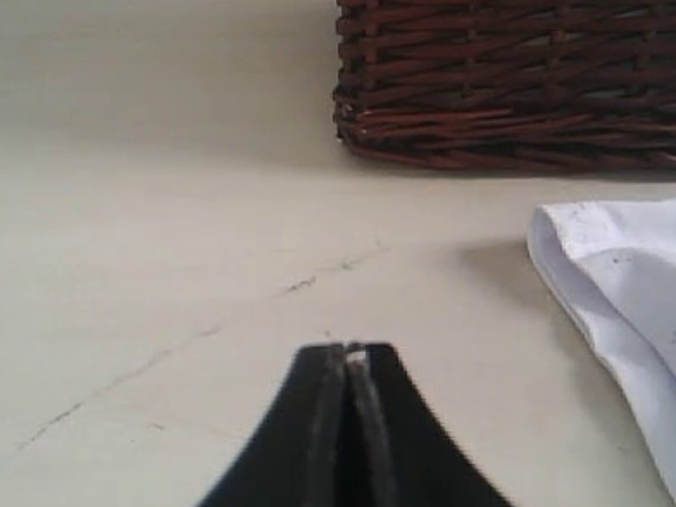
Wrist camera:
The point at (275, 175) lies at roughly 44.9 centimeters from the camera.
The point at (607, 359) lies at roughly 34.8 centimeters from the camera.
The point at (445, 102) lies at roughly 42.6 centimeters from the camera.
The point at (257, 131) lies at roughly 48.3 centimeters from the camera.
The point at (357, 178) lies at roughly 44.7 centimeters from the camera.
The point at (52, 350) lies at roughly 35.5 centimeters from the camera.
